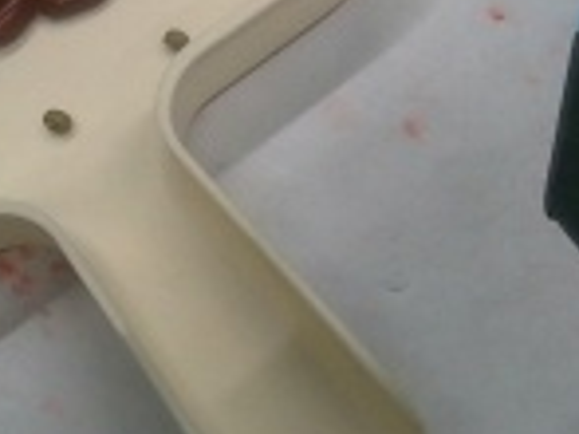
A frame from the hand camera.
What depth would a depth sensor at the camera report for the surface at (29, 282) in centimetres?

15.2 cm

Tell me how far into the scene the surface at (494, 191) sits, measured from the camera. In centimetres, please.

15.0 cm

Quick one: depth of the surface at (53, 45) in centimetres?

17.3 cm

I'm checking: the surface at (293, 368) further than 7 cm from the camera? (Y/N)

Y

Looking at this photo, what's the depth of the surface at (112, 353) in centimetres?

14.6 cm

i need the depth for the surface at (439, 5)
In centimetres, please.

16.7 cm

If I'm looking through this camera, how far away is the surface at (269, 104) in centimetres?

16.2 cm

